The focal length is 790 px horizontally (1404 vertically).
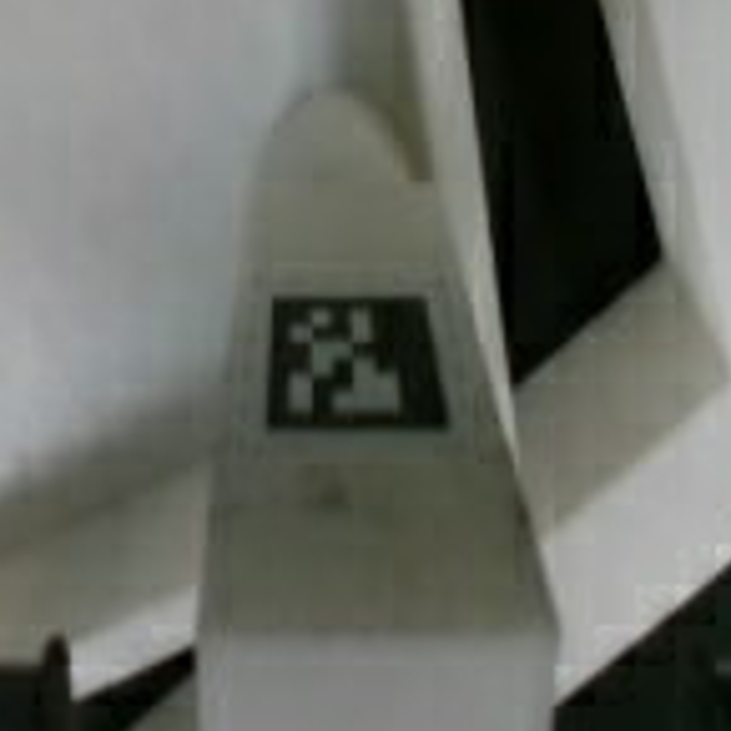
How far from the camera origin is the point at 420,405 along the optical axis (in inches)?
3.50

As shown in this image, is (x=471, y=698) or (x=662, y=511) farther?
(x=662, y=511)

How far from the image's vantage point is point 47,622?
0.491 ft

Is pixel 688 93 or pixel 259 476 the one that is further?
pixel 688 93

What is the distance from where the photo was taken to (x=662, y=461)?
0.463 ft

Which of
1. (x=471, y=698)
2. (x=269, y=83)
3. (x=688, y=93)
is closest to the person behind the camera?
(x=471, y=698)

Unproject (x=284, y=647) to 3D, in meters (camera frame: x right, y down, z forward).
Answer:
(-0.007, 0.013, 0.068)

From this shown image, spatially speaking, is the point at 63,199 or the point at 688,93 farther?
the point at 63,199

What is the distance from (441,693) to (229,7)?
9.4 centimetres

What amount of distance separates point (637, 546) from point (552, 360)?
2.9 cm

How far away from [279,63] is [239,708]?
0.294 ft

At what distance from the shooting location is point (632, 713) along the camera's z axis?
0.194m

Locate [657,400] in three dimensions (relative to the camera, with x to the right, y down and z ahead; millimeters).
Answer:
(52, 3, 145)

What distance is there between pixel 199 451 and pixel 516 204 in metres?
0.070

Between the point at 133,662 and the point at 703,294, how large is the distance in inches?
4.19

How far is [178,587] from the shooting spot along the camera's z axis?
0.143 m

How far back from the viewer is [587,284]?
6.39 inches

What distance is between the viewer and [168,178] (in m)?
0.148

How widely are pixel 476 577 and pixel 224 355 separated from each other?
9.5 cm

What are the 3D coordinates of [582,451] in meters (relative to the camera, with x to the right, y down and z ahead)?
(0.039, 0.009, 0.149)

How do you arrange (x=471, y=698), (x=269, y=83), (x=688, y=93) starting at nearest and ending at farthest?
(x=471, y=698), (x=688, y=93), (x=269, y=83)

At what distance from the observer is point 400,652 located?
6.8 cm

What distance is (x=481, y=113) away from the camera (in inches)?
5.97
